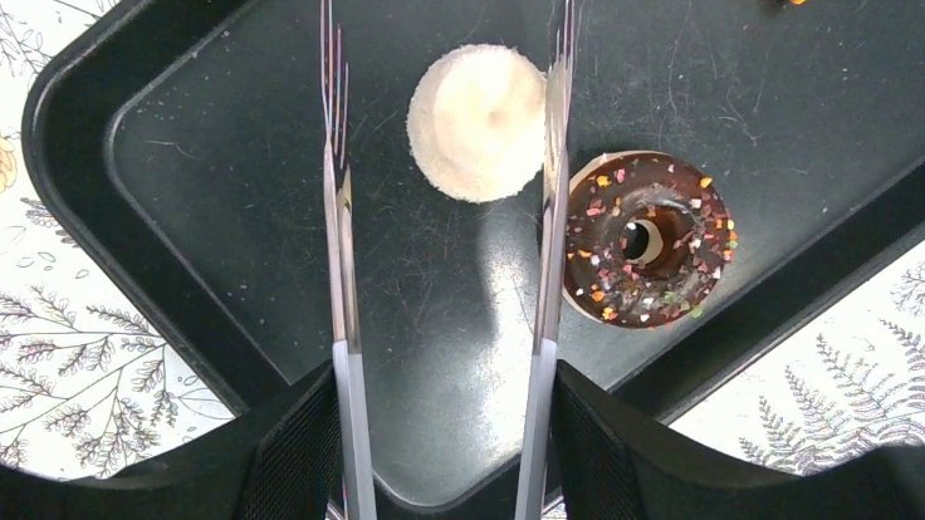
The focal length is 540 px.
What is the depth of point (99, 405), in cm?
22.4
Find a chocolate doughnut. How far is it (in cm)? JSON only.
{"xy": [651, 235], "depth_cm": 21.2}
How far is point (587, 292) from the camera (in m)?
0.197
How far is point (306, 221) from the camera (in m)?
0.216
